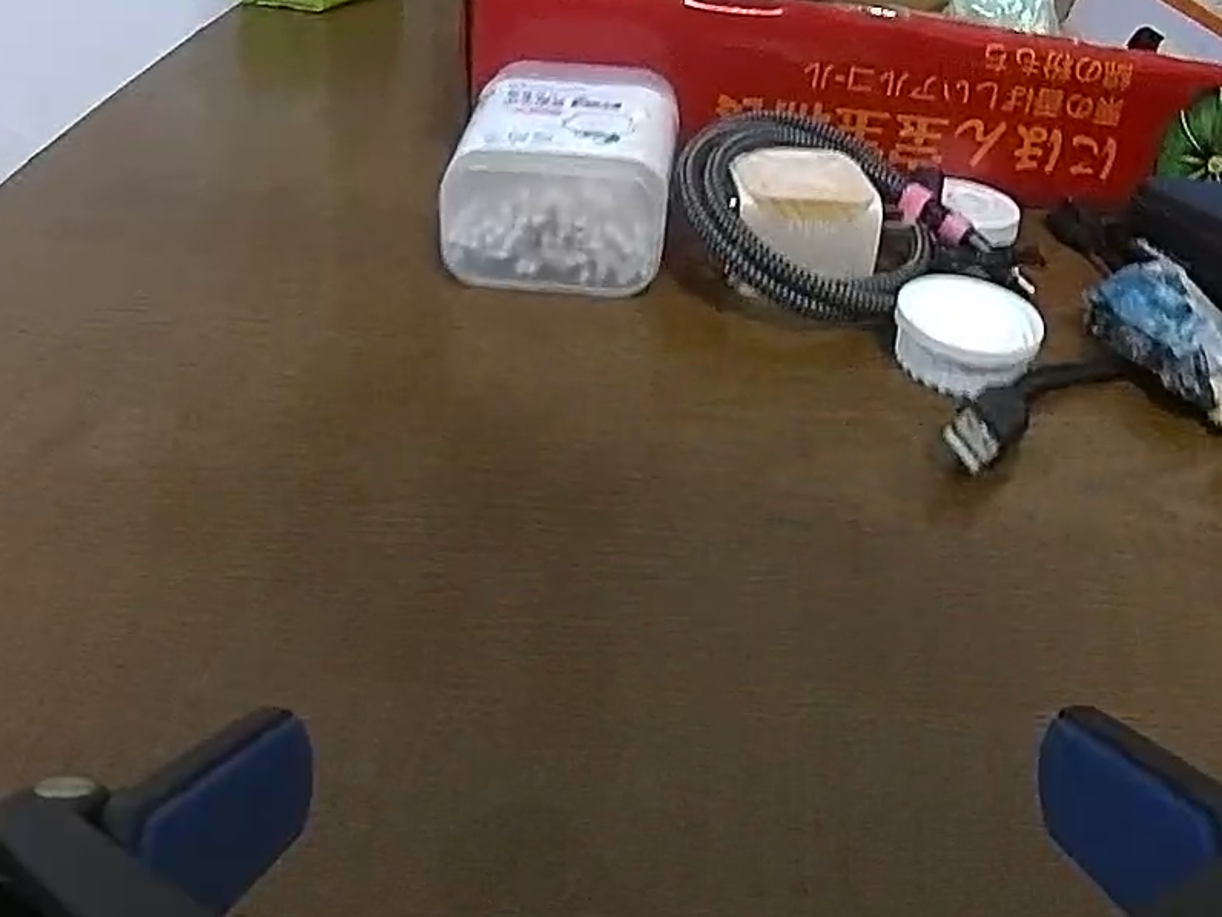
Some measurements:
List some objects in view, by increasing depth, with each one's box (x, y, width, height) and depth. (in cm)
white round lid: [897, 275, 148, 92], 30.0 cm
clear plastic container: [439, 61, 238, 235], 30.7 cm
clear plastic container: [731, 147, 155, 133], 32.0 cm
white round lid: [943, 178, 79, 69], 38.5 cm

